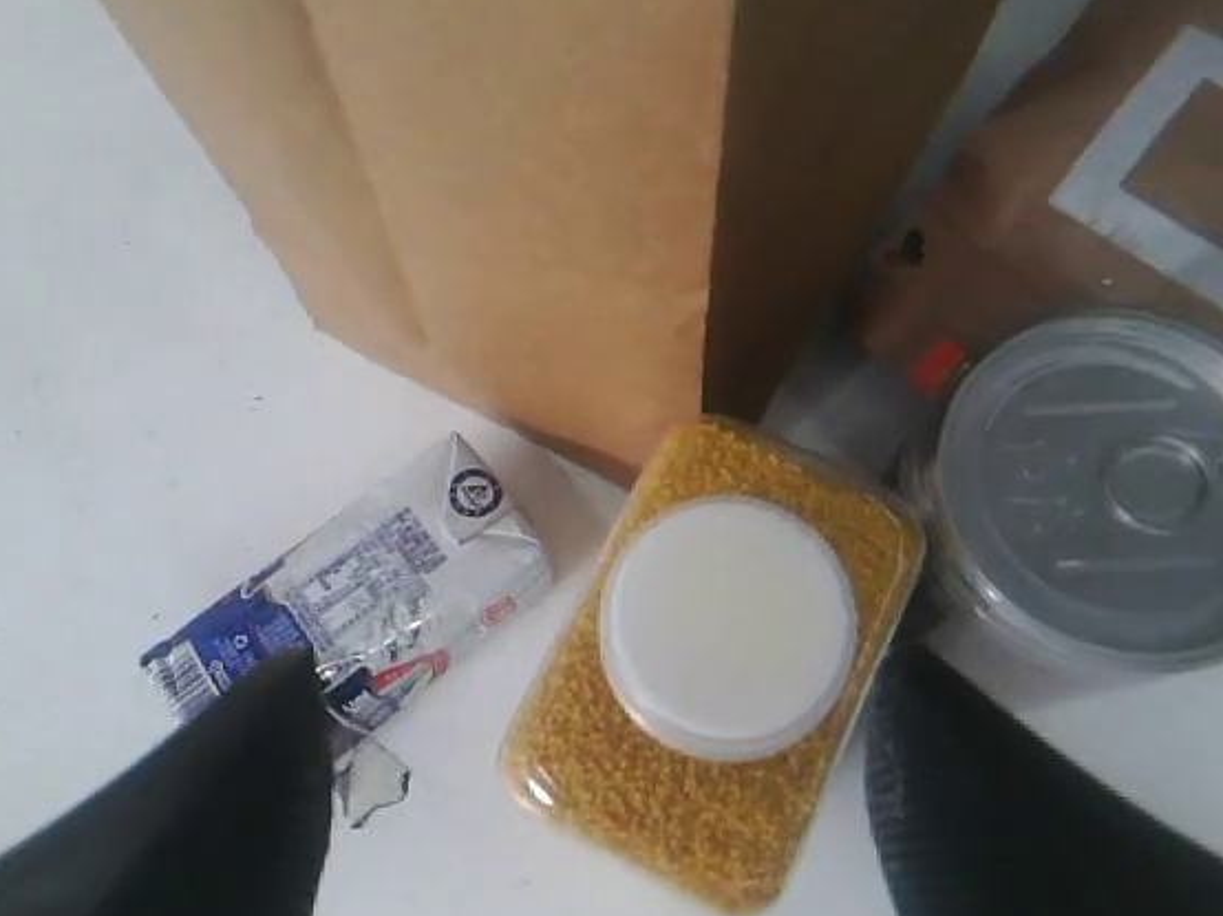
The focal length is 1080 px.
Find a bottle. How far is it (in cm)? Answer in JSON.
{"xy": [716, 661], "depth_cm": 16.8}
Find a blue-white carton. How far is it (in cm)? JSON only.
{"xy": [358, 594], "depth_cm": 28.6}
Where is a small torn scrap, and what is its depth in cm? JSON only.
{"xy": [371, 773], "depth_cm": 31.9}
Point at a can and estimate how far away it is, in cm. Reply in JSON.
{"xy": [1109, 495], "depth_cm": 21.7}
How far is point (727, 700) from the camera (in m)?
0.17
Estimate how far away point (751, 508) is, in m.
0.18
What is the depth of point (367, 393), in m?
0.36
